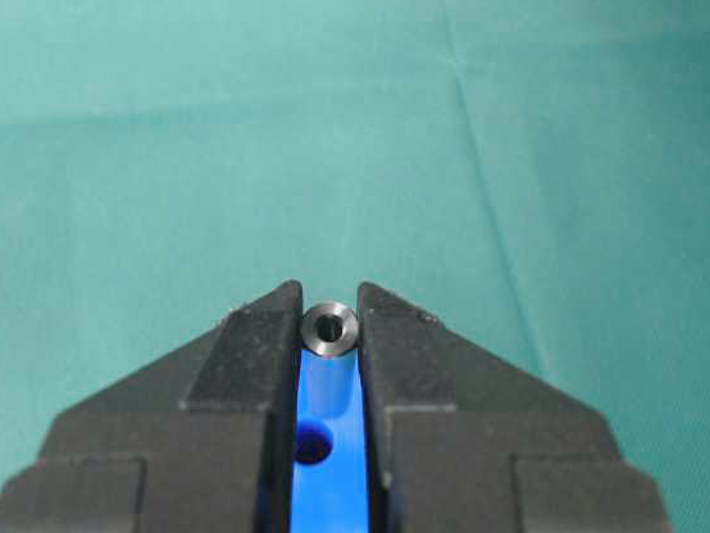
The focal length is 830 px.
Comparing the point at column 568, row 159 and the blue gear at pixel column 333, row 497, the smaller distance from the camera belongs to the blue gear at pixel column 333, row 497.
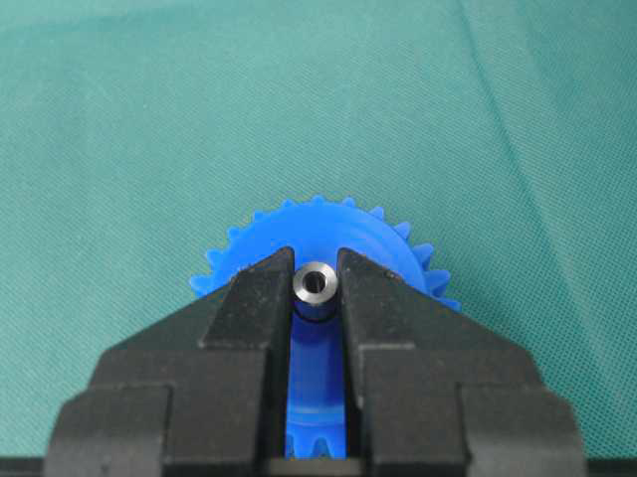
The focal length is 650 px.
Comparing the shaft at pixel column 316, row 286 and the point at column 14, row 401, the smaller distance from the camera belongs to the shaft at pixel column 316, row 286.
